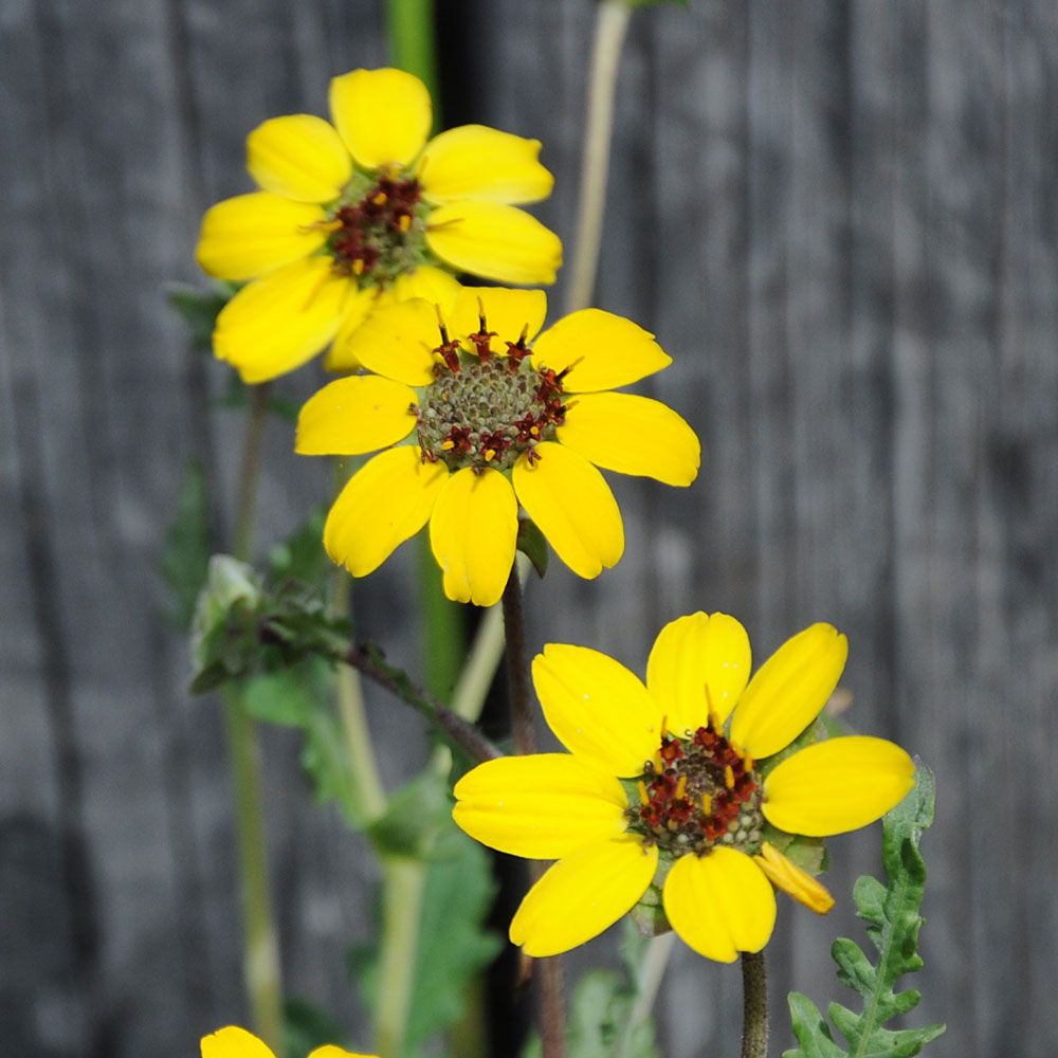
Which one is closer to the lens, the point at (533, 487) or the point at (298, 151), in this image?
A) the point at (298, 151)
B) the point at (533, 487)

B

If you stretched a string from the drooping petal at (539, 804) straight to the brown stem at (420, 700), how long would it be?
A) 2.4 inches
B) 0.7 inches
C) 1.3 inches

B

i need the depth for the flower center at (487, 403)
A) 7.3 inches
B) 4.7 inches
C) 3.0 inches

A

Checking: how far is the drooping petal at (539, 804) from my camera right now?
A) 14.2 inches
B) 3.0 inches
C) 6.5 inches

C

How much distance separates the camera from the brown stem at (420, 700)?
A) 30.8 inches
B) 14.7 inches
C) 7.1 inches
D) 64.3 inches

C

